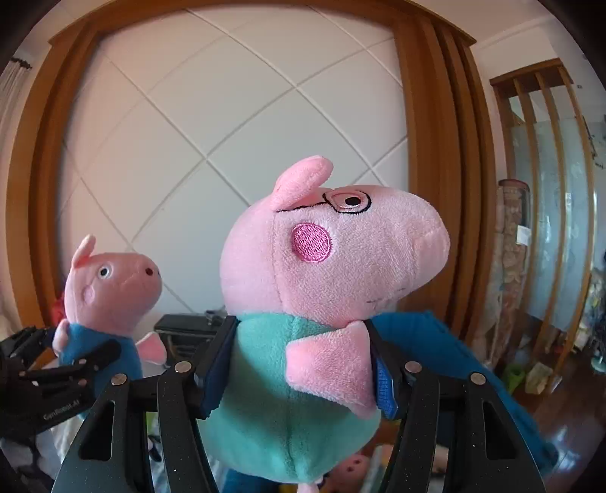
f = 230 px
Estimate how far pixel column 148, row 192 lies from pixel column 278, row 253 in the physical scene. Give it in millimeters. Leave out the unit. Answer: 803
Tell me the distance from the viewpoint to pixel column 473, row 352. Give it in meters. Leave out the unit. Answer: 0.871
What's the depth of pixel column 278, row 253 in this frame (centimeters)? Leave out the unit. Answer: 9.4
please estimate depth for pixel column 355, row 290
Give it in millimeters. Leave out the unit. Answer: 91
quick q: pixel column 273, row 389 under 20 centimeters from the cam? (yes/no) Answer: yes
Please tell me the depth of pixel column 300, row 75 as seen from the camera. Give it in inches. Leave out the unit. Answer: 26.3
